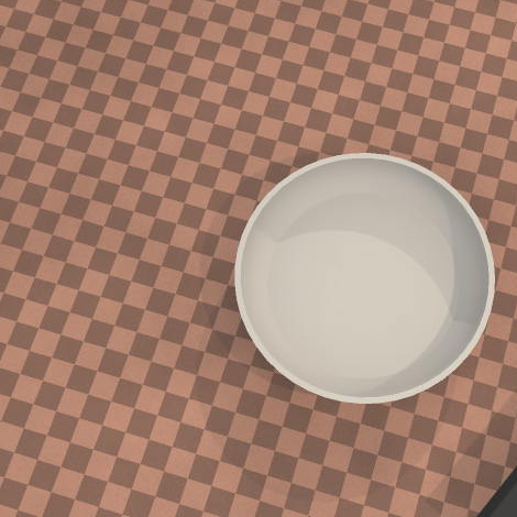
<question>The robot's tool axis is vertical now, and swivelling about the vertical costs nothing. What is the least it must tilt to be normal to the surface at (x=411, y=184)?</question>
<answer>around 55 degrees</answer>
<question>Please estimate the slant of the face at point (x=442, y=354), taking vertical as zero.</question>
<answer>around 43 degrees</answer>
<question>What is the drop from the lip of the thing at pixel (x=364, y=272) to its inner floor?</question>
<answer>around 0.5 in</answer>
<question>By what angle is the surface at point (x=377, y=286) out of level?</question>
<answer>around 0 degrees</answer>
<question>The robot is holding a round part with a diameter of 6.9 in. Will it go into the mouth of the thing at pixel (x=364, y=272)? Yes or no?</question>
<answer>no</answer>
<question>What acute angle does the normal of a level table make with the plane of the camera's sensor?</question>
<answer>around 72 degrees</answer>
